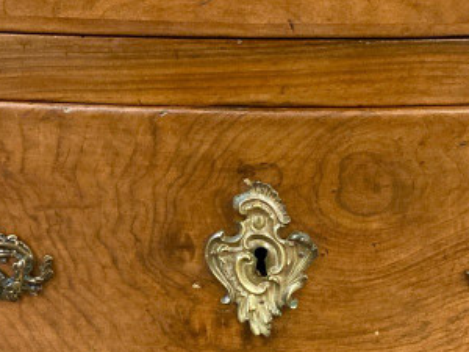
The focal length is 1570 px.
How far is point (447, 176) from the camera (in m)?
1.062
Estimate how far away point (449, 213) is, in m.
1.073
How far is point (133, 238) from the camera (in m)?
1.075
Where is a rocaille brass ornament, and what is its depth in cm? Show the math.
Location: (260, 258)
Edges: (260, 183), (261, 335)
Size in pixels = √((261 − 260)² + (335 − 183)²) = 152 px
Physical size ≈ 10.4 cm
Depth = focal length × physical size / size in pixels = 1570 × 10.4 / 152 = 107.4 cm
